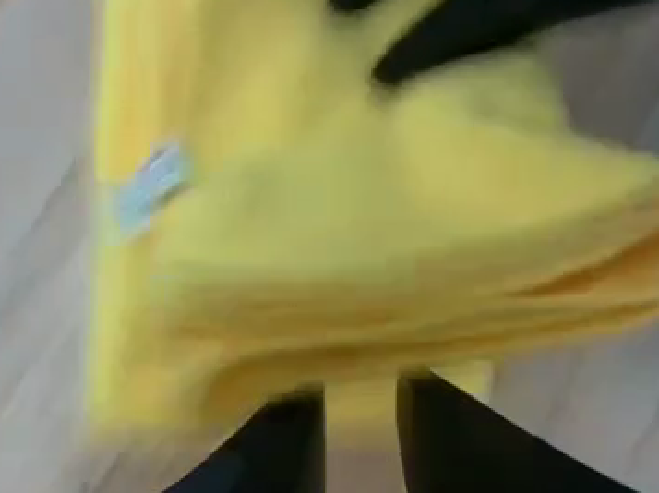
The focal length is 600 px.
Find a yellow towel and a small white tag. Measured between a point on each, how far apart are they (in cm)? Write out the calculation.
Yellow towel: pixel (384, 229), depth: about 11.9 cm
Small white tag: pixel (143, 196), depth: about 13.1 cm
Difference across the image: about 5.2 cm
Depth difference = 13.1 - 11.9 = 1.2 cm
Total distance = sqrt(difference across the image^2 + depth difference^2) = sqrt(5.2^2 + 1.2^2) = 5.3 cm
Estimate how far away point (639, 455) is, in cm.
16.4
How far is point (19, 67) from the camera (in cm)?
16.3
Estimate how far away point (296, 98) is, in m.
0.143
